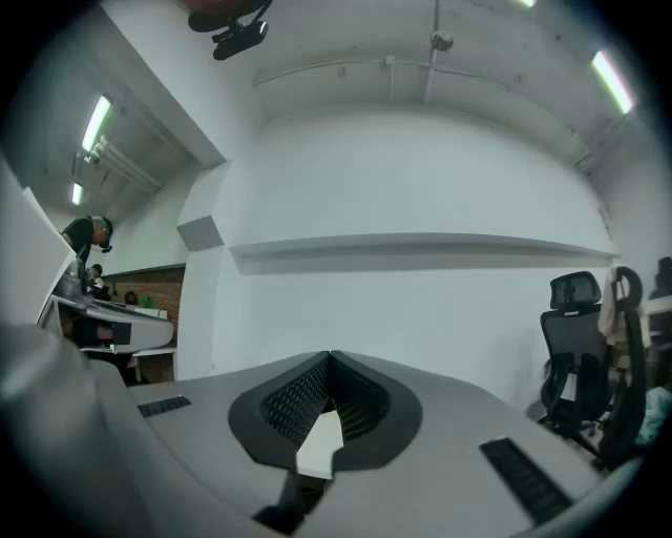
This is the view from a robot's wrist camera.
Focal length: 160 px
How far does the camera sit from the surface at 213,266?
about 0.785 m

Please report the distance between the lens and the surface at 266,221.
about 0.807 m

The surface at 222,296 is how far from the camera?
about 0.778 m

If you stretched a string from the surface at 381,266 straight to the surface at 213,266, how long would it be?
about 0.948 m

